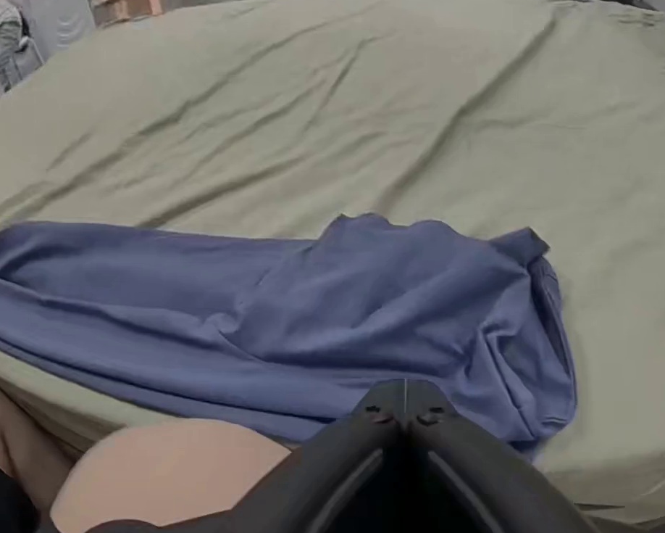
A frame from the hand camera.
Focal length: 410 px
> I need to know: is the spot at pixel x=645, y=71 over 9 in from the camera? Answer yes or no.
Yes
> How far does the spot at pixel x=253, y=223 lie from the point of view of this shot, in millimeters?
About 375 mm from the camera.
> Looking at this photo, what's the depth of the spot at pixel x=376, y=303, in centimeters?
Close to 27.9 cm.
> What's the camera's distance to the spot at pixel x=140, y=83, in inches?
Looks like 26.9 in.
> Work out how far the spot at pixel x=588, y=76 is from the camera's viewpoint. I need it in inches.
Maybe 20.0 in.
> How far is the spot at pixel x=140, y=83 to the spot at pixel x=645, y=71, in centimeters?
Just about 92.4 cm.
